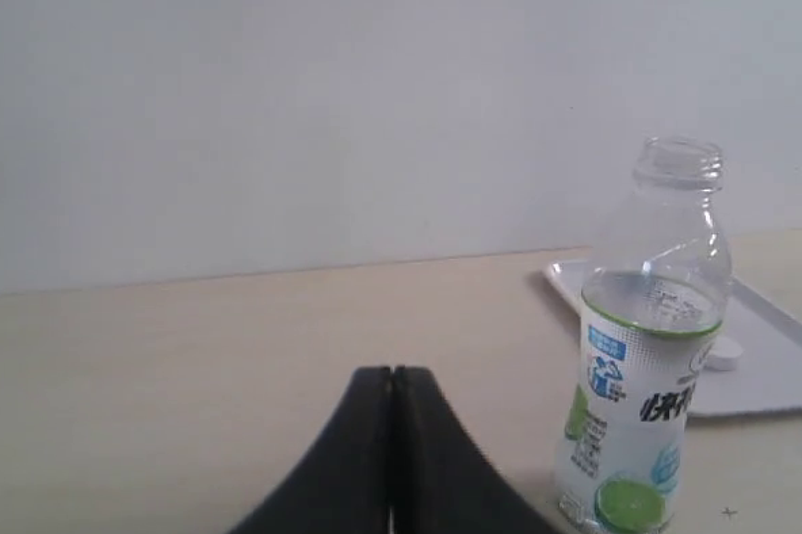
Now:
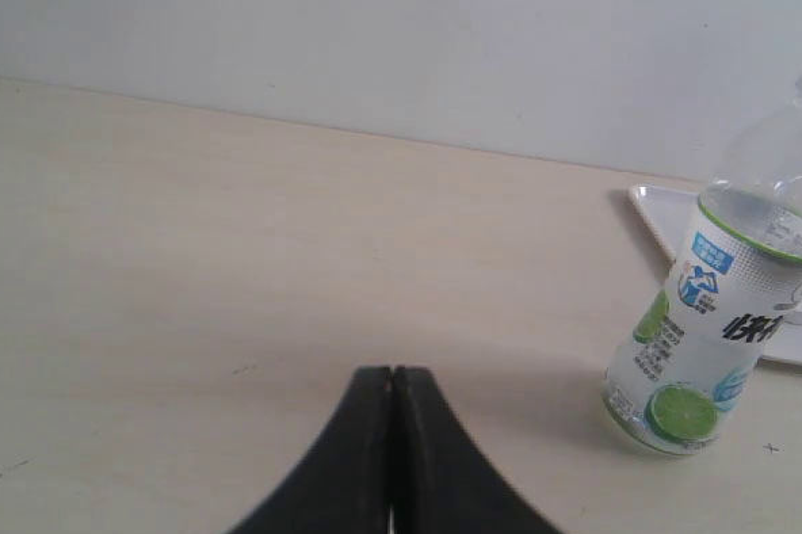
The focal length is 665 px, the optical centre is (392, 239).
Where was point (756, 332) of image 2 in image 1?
[670, 409]
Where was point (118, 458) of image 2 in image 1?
out of view
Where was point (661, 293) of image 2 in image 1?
[578, 386]
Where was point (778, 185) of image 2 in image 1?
[645, 265]
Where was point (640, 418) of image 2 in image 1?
[592, 518]
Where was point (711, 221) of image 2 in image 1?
[597, 313]
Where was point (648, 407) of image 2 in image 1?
[596, 506]
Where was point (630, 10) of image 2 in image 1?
[498, 109]
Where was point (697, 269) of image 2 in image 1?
[598, 359]
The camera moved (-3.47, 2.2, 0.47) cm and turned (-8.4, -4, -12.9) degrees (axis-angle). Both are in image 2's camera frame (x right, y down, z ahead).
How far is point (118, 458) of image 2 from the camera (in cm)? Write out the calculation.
In image 1: out of view, so can't triangulate
Estimated depth ≈ 31.6 cm
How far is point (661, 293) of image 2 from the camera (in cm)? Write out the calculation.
In image 1: (578, 386)
Lens distortion: small
With the camera's turn undone = (578, 386) rotated by (8.4, 4, 12.9) degrees = (596, 331)
Shift in x = 596 − 661 = -65 px
Pixels from centre = 596 − 392 = 204 px
Depth = (focal length × move right − pixels from centre × move ahead) / shift = (665 × (-3.47) − 204 × 0.47) / (-65) = (-2307.55 − 95.88) / (-65) = -2403.43 / (-65) = 37.0 cm
